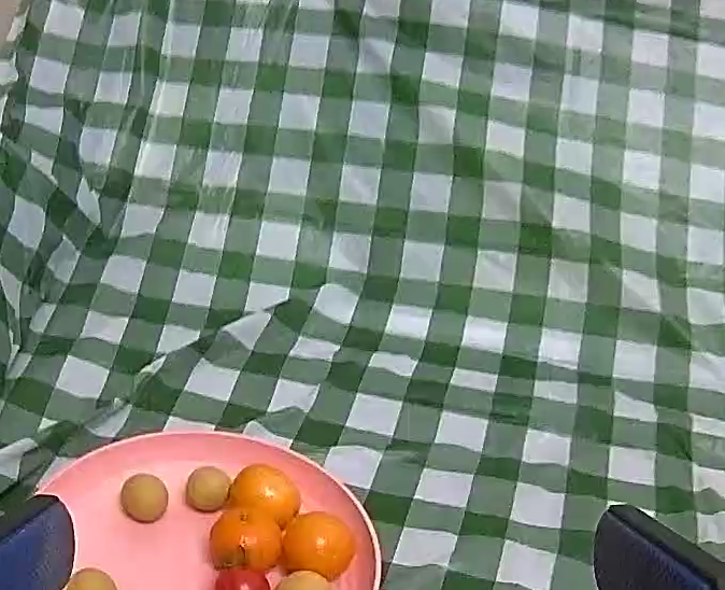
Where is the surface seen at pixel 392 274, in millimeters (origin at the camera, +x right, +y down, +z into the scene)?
(25, -18, 673)

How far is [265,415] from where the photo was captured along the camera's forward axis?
548 mm

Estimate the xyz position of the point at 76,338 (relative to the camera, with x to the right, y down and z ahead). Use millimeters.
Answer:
(-215, 32, 581)

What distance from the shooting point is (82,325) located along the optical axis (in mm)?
593

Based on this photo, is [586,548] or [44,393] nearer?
[586,548]

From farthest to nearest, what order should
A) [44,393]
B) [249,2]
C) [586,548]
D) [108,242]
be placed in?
[249,2]
[108,242]
[44,393]
[586,548]

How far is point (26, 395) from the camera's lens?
0.518 meters

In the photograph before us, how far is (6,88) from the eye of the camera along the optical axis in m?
0.619

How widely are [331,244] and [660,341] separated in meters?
0.284

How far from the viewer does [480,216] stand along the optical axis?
0.660 meters

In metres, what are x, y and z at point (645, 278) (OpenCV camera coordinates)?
(0.229, -0.014, 0.624)

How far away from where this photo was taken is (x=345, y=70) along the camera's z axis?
0.694 meters

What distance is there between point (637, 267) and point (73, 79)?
50.9 cm

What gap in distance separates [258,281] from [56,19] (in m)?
0.307

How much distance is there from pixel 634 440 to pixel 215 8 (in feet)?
1.692

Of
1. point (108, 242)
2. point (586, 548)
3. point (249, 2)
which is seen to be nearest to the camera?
point (586, 548)

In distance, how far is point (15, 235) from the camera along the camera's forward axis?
0.557 meters

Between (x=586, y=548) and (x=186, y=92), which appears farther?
(x=186, y=92)

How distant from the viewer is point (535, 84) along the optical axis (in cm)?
67.4

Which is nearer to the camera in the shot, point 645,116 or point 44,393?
point 44,393

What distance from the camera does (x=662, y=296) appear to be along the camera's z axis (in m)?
0.617

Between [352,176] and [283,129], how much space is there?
0.244 ft

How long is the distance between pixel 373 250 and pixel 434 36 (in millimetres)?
198
